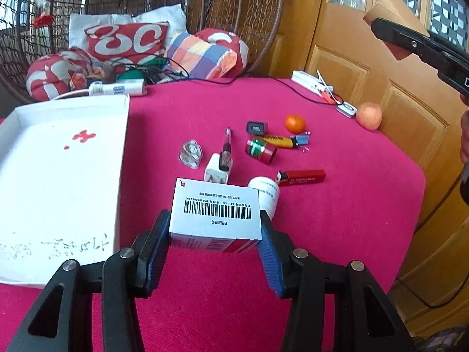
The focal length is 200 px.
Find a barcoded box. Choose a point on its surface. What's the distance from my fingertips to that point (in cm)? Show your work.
Where the fingertips would meet: at (211, 219), depth ≈ 13.1 cm
Barcoded box: at (212, 216), depth ≈ 9.8 cm
Forward = object depth - fingertip depth = 9.8 - 13.1 = -3.3 cm
Right of the fingertips ≈ 0.0 cm
Down from the fingertips ≈ -1.0 cm
Total distance = √(forward² + right² + down²) = √((-3.3)² + 0.0² + (-1.0)²) = 3.4 cm
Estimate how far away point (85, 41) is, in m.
0.58
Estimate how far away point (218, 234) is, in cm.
9.4
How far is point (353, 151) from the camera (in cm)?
34.8
